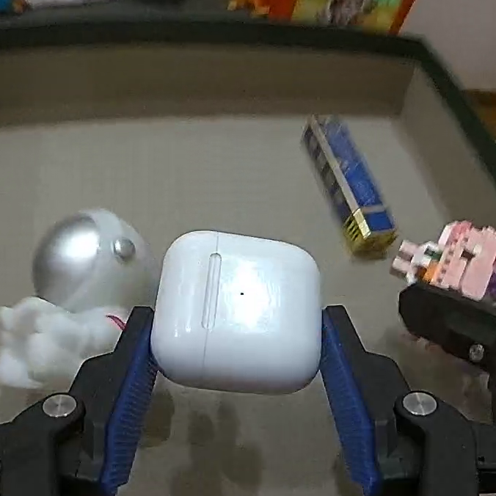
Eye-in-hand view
Should a planner that only sees the left half of the picture be able to grasp the brick model?
No.

Suppose two grippers wait at opposite side edges of the image. Which one, right or left, has the longer reach to the brick model?
Left.

